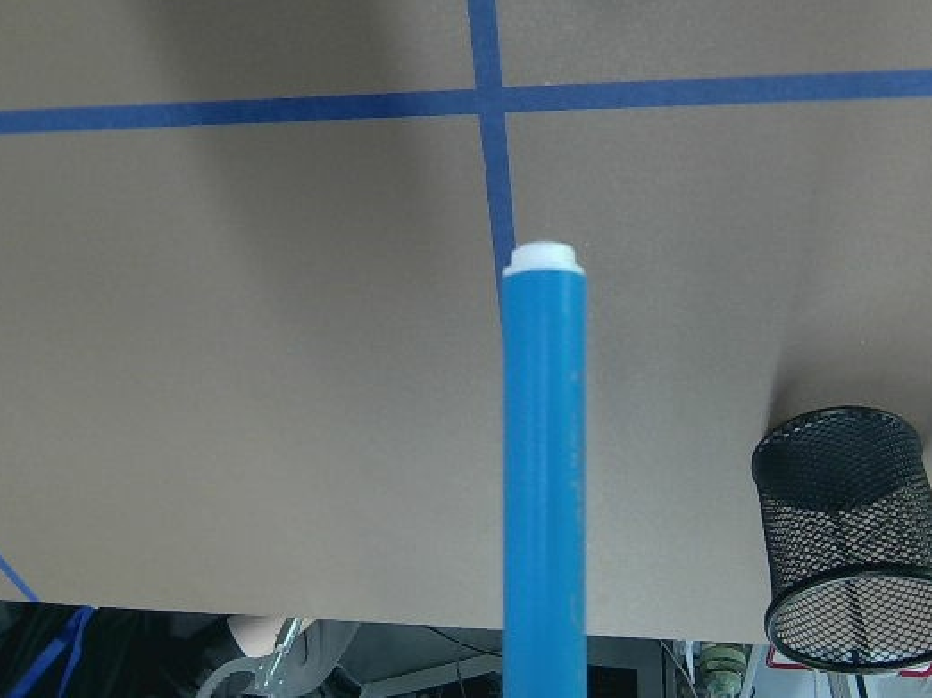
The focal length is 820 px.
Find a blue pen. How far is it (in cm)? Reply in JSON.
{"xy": [541, 282], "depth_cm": 12.1}
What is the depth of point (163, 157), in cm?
34.6
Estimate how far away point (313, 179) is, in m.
0.345
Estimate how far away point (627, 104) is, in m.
0.305
